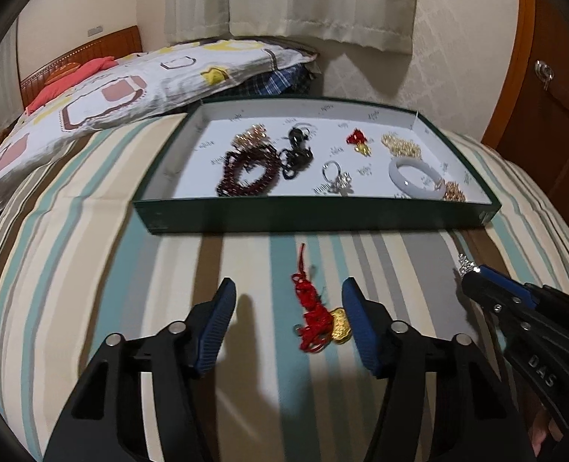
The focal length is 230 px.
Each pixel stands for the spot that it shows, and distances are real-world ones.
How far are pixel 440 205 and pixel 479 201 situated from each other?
10.2cm

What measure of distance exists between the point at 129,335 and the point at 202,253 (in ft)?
0.252

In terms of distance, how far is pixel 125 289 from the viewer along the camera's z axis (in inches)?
4.97

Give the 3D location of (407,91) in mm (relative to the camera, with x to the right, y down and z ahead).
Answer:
(435, -493, 614)

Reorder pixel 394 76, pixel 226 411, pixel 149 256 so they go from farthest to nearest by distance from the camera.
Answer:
pixel 394 76 > pixel 149 256 > pixel 226 411

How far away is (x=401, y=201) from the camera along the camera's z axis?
5.60 inches

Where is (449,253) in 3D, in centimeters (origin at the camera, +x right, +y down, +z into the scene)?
(13.9, 2.0, 15.7)

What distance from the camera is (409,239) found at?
16.5 centimetres

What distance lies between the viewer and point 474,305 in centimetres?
12.5

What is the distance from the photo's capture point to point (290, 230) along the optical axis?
164 mm

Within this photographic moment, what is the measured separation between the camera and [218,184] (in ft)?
0.617

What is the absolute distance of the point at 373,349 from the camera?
6.9 cm

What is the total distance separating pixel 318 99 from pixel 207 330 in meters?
0.304

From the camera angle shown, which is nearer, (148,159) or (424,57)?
(148,159)

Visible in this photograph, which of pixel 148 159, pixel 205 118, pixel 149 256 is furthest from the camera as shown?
pixel 205 118

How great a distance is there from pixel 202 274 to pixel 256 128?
0.176 meters

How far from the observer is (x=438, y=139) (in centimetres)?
24.4

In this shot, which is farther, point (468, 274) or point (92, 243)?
point (92, 243)

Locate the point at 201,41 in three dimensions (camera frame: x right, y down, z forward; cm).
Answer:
(-47.9, -106.3, 89.6)

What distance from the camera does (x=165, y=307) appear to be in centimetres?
12.3

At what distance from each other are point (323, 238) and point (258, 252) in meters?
0.047

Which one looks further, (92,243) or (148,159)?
(148,159)

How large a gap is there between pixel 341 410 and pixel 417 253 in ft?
0.412
